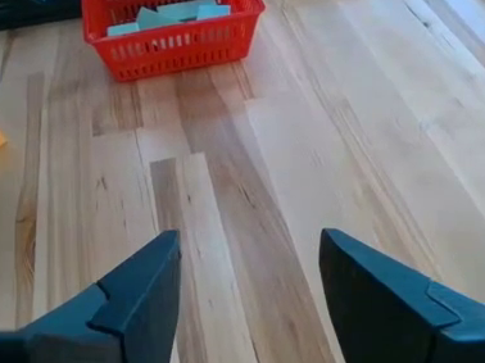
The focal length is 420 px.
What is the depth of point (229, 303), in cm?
26.3
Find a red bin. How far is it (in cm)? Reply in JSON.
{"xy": [198, 44], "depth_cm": 36.8}
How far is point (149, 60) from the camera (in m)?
0.37
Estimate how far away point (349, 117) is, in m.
0.35
